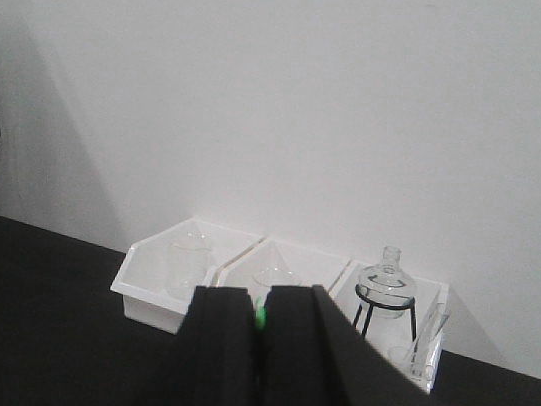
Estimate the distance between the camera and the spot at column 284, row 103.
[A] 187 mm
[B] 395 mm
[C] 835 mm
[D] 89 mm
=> [C] 835 mm
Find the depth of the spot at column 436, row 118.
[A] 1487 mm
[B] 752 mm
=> [B] 752 mm
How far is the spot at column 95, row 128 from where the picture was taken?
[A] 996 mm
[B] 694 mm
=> [A] 996 mm
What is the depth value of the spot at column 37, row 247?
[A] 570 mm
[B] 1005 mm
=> [B] 1005 mm
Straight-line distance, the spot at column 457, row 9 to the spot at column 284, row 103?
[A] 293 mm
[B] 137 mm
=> [A] 293 mm
